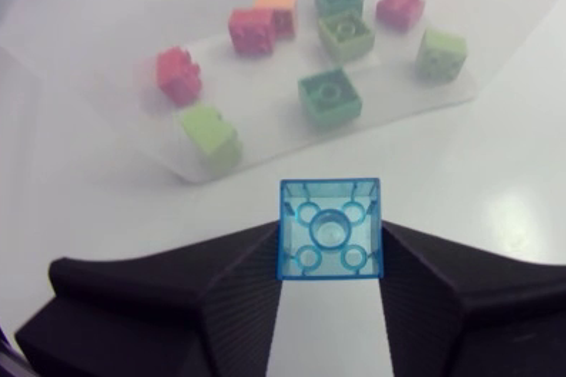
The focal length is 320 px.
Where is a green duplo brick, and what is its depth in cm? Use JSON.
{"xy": [330, 97], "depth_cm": 15.3}
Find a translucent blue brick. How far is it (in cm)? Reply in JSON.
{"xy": [330, 251], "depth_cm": 9.8}
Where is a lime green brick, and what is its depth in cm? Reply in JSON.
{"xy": [345, 33], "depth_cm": 11.0}
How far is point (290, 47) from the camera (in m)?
0.106
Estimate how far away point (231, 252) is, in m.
0.066
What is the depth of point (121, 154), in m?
0.205
